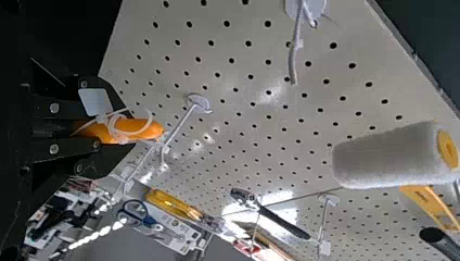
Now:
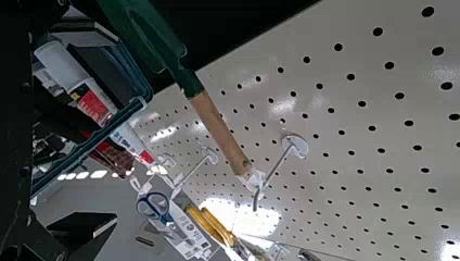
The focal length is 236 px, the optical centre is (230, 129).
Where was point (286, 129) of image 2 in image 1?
[184, 92]
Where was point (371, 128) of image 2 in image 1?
[233, 61]
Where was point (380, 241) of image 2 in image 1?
[312, 164]
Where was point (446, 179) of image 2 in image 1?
[304, 80]
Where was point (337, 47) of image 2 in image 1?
[167, 4]
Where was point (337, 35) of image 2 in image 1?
out of view
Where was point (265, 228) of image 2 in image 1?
hidden
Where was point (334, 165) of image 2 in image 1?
[236, 108]
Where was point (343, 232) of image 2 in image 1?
[284, 169]
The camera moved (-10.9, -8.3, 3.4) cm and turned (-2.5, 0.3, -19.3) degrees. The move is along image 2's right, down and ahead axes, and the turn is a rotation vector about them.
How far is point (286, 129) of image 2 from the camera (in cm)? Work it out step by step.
In image 1: (184, 92)
Lens distortion: small
With the camera's turn undone = (184, 92) rotated by (2.5, -0.3, 19.3) degrees = (199, 68)
Shift in x = 199 - 286 = -87 px
Pixels from centre = 199 - 230 = -31 px
Depth = (focal length * move right - pixels from centre * move ahead) / shift = (236 * (-10.9) - (-31) * 3.4) / (-87) = (-2572.4 - (-105.4)) / (-87) = -2467 / (-87) = 28.4 cm
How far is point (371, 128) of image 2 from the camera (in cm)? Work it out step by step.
In image 1: (233, 61)
Lens distortion: small
With the camera's turn undone = (233, 61) rotated by (2.5, -0.3, 19.3) degrees = (256, 55)
Shift in x = 256 - 371 = -115 px
Pixels from centre = 256 - 230 = 26 px
Depth = (focal length * move right - pixels from centre * move ahead) / shift = (236 * (-10.9) - 26 * 3.4) / (-115) = (-2572.4 - 88.4) / (-115) = -2660.8 / (-115) = 23.1 cm
